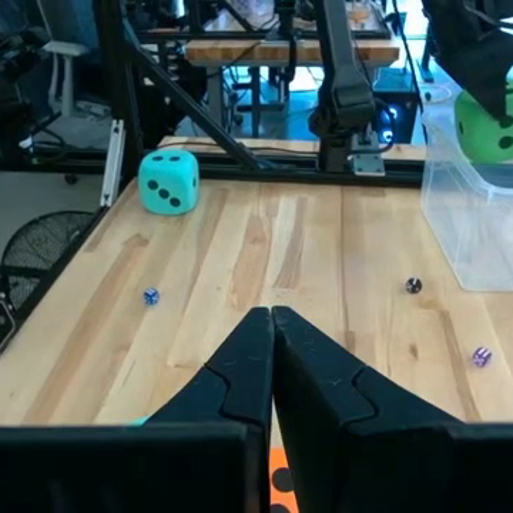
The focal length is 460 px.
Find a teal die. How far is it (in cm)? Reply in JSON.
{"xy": [168, 170], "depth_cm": 69.7}
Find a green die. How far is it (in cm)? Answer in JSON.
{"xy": [495, 141], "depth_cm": 55.3}
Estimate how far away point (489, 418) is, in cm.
42.2
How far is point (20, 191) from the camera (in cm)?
260.9
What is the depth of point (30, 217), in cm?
236.8
